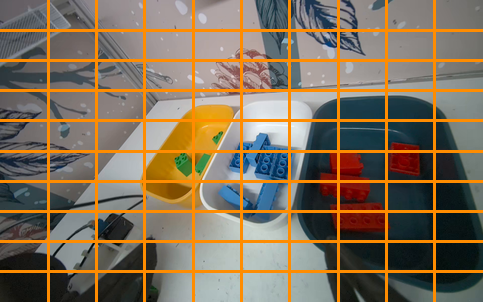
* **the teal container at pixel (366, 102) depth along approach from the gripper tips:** 23 cm.
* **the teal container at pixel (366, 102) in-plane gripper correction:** Right: 22 cm, up: 2 cm.
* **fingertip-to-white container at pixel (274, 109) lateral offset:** Right: 8 cm.
